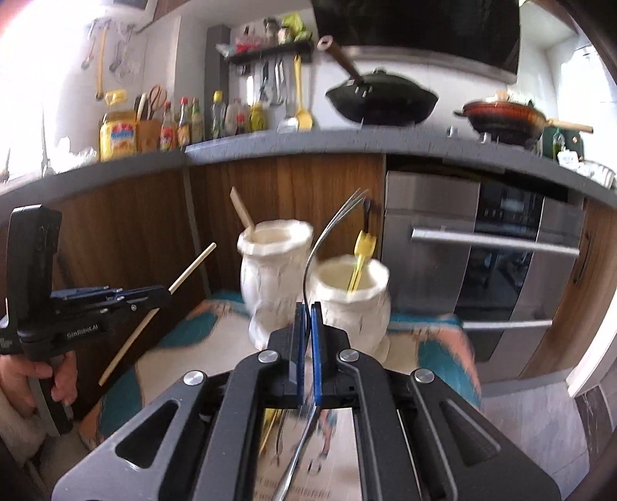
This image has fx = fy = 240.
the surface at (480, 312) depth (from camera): 46.1 centimeters.
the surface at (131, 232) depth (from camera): 39.5 centimeters.
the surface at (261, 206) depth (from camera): 51.7 centimeters.
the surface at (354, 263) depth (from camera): 26.6 centimeters.
